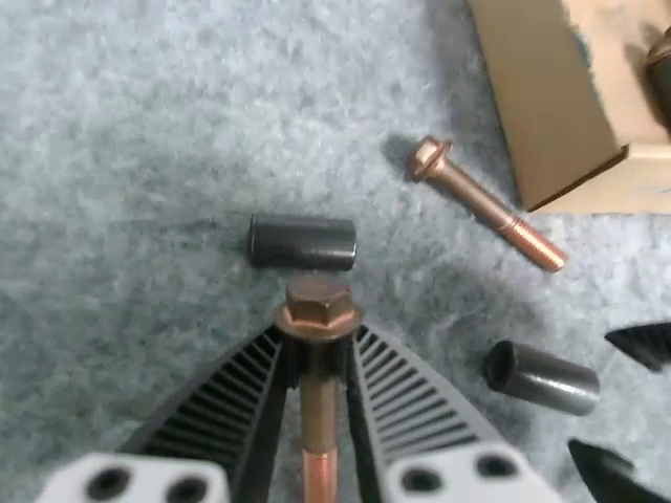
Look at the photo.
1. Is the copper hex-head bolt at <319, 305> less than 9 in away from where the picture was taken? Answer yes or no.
yes
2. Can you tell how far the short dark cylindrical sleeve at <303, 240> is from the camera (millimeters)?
153
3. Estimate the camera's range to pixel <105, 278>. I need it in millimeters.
147
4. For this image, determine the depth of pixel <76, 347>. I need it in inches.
5.5
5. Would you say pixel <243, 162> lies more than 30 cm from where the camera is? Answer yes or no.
no
